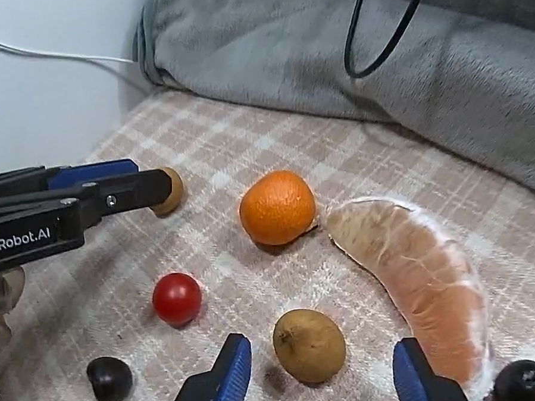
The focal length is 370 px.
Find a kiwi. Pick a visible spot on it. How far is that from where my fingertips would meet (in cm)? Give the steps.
Where the fingertips would meet: at (319, 354), depth: about 12.9 cm
Kiwi: at (306, 337), depth: about 13.3 cm
Forward = object depth - fingertip depth = 13.3 - 12.9 = 0.4 cm
Right of the fingertips: about -0.5 cm
Down from the fingertips: about -0.5 cm
Straight-line distance = sqrt(forward^2 + right^2 + down^2) = sqrt(0.4^2 + (-0.5)^2 + (-0.5)^2) = 0.8 cm
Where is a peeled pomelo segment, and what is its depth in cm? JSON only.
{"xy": [422, 267], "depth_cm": 14.3}
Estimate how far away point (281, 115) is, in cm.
24.4
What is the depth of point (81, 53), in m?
0.252
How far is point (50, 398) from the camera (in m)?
0.160
